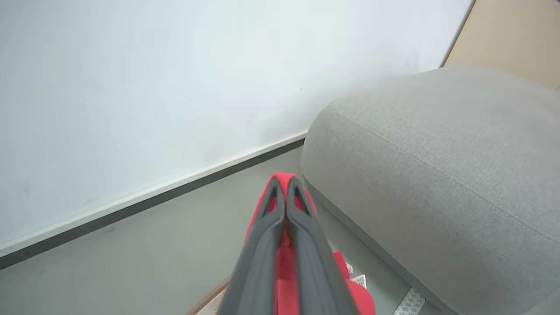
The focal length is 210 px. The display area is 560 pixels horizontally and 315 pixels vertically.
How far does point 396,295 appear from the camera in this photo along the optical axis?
517mm

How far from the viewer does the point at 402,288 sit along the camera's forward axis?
53.0 centimetres

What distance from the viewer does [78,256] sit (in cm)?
50.6

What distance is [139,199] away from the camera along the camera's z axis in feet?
1.917

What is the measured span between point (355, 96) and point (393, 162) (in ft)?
0.685

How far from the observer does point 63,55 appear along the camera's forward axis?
1.131ft

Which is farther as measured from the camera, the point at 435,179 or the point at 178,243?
the point at 178,243

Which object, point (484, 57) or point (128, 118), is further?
point (484, 57)

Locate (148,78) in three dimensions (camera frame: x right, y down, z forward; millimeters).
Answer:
(-283, -192, 448)

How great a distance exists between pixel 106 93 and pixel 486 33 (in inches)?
67.29

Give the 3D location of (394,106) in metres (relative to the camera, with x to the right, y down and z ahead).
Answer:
(0.265, -0.143, 0.483)

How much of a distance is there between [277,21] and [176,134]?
40.0 cm

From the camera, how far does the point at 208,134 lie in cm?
62.0

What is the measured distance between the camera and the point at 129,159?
0.520 metres

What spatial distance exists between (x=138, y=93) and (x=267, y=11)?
0.365m

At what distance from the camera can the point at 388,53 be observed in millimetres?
938

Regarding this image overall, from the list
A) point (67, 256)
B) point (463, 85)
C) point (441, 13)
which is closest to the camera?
point (67, 256)

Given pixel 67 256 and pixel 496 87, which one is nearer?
pixel 67 256

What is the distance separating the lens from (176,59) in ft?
1.508

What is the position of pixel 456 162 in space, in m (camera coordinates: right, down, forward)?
(0.313, -0.009, 0.367)

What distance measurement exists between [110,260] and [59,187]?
20.8 centimetres

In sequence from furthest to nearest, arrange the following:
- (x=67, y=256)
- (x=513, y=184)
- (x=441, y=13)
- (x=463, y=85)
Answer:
1. (x=441, y=13)
2. (x=463, y=85)
3. (x=67, y=256)
4. (x=513, y=184)

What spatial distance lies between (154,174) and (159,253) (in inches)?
8.37
